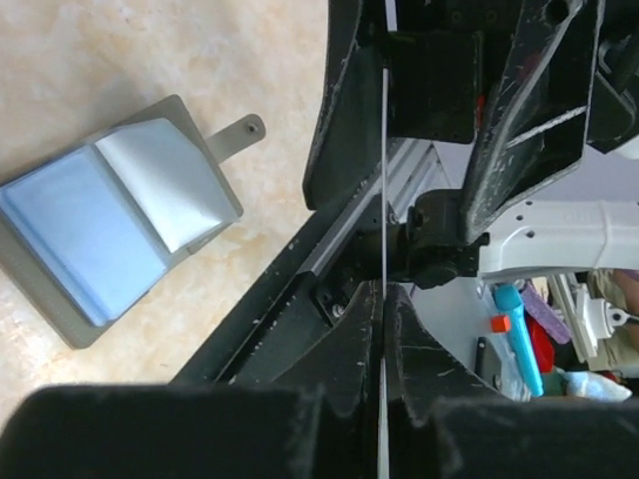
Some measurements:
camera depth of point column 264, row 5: 20.6 in
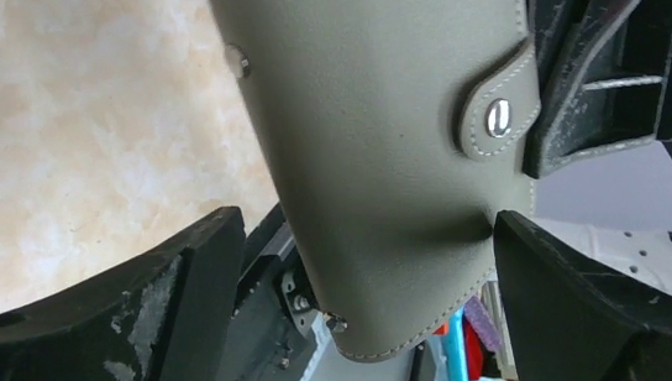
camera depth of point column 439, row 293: 5.6 in
